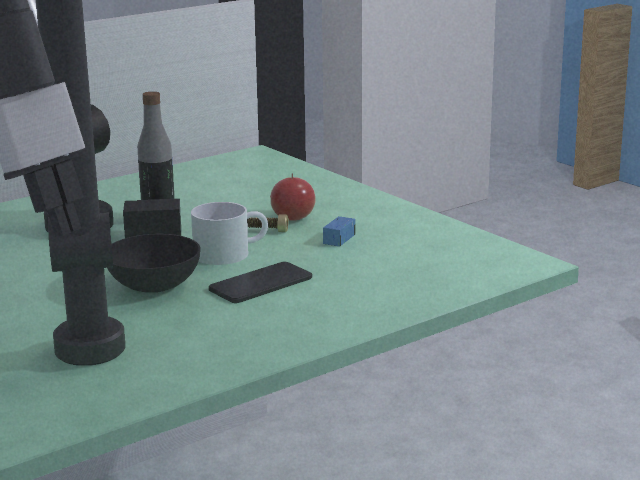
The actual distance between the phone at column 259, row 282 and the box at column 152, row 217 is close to twenty-seven centimetres.
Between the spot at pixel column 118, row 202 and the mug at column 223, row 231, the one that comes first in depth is the mug at column 223, row 231.
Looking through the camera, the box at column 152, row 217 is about two hundred seven centimetres away.
